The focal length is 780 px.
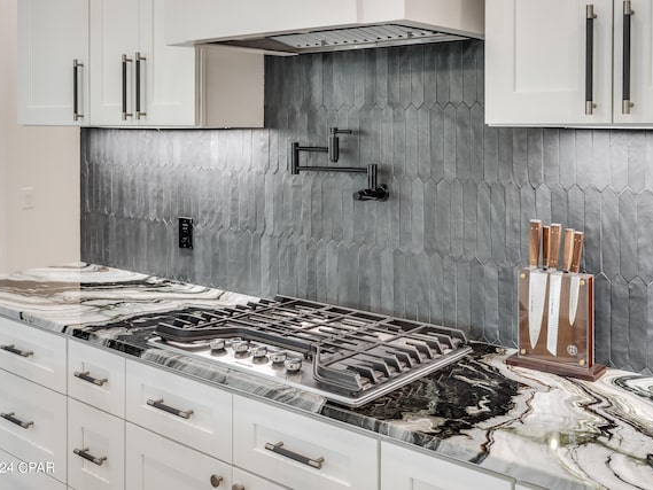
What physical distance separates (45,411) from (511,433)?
172 cm

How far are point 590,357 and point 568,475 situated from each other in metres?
0.59

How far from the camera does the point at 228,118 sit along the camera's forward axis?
263cm

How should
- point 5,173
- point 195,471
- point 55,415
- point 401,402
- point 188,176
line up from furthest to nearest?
point 5,173, point 188,176, point 55,415, point 195,471, point 401,402

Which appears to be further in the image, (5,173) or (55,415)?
(5,173)

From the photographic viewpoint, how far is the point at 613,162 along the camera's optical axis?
6.33ft

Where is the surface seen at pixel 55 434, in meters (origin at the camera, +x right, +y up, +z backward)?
(-0.90, -0.63, -2.60)

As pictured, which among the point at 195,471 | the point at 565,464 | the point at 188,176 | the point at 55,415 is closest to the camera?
the point at 565,464

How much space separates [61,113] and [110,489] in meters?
1.44

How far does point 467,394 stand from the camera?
180 cm

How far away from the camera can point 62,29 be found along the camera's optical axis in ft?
9.77

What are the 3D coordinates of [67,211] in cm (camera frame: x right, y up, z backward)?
(-156, 20, -470)

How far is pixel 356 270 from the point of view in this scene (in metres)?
2.54

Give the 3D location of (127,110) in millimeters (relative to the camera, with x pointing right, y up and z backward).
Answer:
(-702, 475, -2753)

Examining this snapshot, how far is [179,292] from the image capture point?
301 centimetres

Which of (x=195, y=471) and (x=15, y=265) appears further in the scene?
(x=15, y=265)

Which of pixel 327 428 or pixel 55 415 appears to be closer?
pixel 327 428

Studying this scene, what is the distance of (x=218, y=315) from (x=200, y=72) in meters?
0.78

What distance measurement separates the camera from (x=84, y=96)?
2927 mm

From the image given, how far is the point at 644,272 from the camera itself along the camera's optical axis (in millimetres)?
1902

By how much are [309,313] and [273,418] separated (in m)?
0.63

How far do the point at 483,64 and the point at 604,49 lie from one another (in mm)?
551

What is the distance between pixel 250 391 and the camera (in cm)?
191
